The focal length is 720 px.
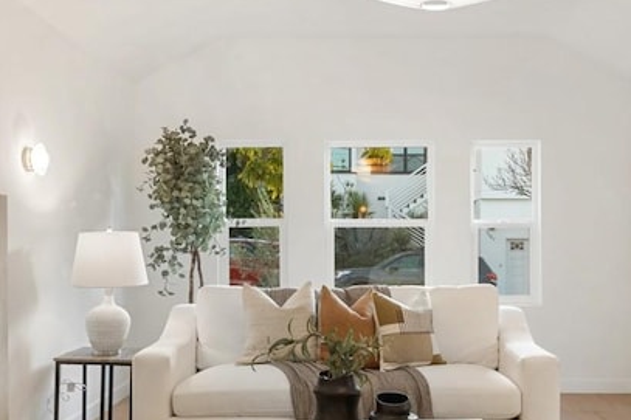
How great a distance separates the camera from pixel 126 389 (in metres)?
5.43

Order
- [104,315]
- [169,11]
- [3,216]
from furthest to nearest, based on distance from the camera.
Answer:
[169,11] → [104,315] → [3,216]

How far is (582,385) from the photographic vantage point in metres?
5.51

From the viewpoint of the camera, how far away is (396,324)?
13.1ft

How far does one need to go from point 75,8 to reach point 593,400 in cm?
442

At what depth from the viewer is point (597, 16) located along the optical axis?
489 centimetres

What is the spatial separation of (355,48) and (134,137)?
1.90 meters

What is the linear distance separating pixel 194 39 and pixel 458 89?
2.07 meters

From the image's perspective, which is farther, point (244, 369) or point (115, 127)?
point (115, 127)

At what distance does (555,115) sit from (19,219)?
13.0ft

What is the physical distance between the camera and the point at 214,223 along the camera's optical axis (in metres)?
5.21

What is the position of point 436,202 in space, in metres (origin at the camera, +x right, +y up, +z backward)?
(0.96, 0.06, -5.70)

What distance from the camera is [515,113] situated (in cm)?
567

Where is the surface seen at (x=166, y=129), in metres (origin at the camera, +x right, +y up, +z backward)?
(-1.07, 0.58, -5.24)

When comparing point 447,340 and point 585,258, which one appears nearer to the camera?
point 447,340

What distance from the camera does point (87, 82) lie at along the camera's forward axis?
492cm

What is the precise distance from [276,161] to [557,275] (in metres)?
2.39

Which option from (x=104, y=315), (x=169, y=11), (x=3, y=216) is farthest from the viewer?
(x=169, y=11)

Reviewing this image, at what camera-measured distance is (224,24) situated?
17.5ft

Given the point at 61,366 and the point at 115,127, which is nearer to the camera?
the point at 61,366

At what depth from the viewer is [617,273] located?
554cm

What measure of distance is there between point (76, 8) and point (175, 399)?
2.33 m

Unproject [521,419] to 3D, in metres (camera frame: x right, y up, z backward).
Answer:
(1.05, -1.06, -3.59)
